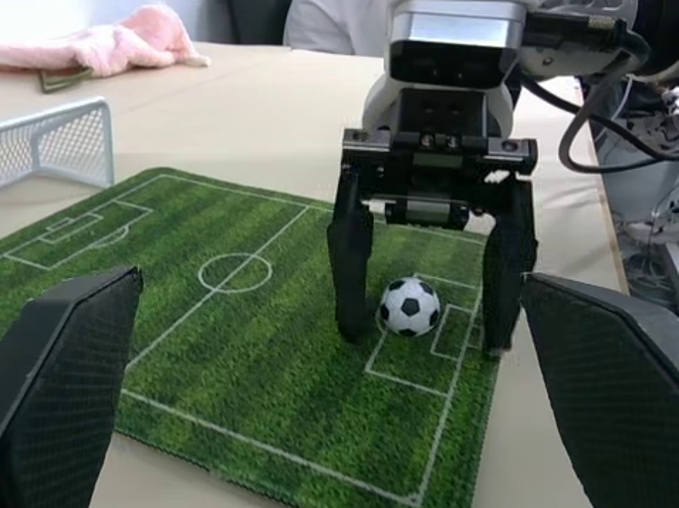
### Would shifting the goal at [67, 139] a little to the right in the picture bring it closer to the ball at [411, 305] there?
yes

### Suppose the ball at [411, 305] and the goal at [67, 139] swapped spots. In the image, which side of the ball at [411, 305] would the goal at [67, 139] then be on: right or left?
right

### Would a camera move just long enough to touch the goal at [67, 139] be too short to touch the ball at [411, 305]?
no

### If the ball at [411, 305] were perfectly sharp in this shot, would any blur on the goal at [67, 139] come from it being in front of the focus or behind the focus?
behind the focus

